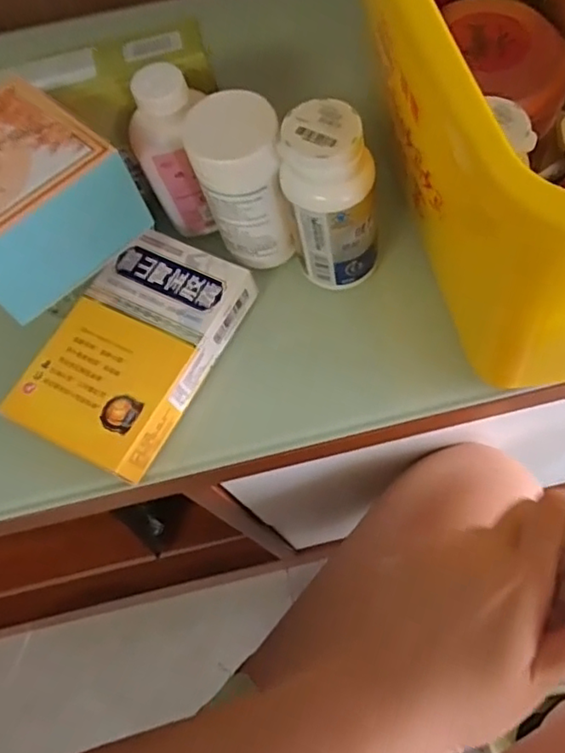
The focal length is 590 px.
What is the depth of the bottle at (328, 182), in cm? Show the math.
Opposite edges: (324, 98), (332, 289)
Real size ≈ 10.4 cm
Size in the image = √((332 − 324)² + (289 − 98)²) = 191 px
Distance = focal length × real size ÷ size in the image = 590 × 10.4 ÷ 191 = 32.1 cm
